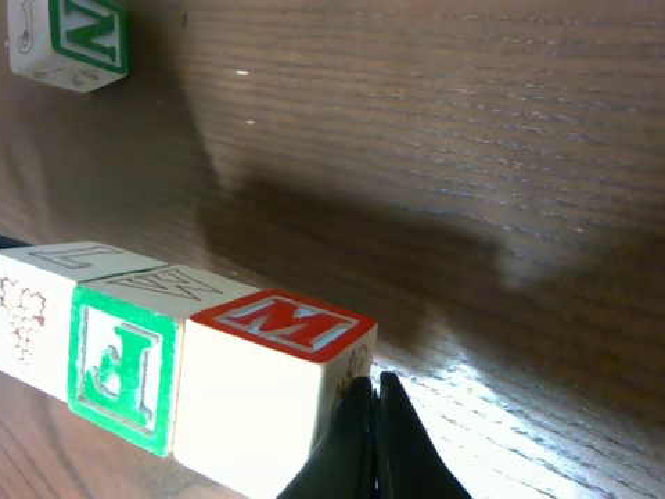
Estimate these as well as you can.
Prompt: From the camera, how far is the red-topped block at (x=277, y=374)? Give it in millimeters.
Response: 83

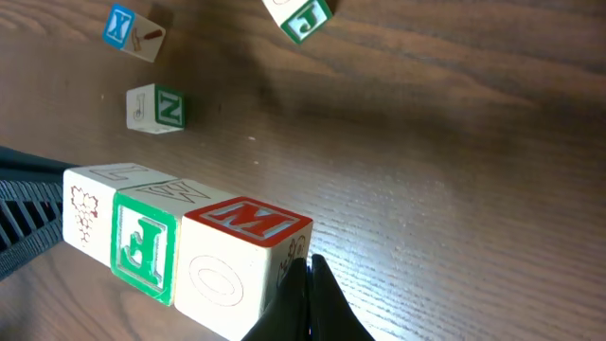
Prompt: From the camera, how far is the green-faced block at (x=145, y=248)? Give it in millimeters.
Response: 97

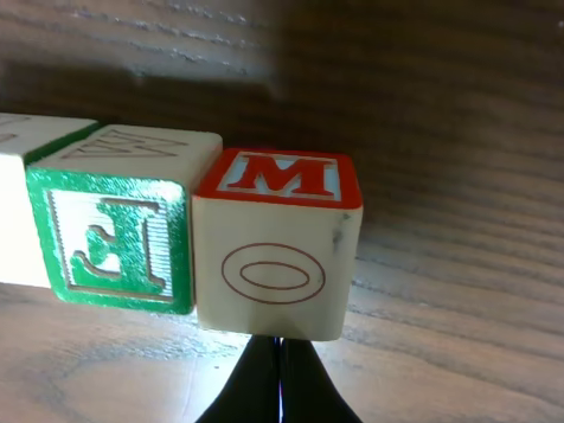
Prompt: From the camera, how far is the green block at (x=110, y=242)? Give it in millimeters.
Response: 67

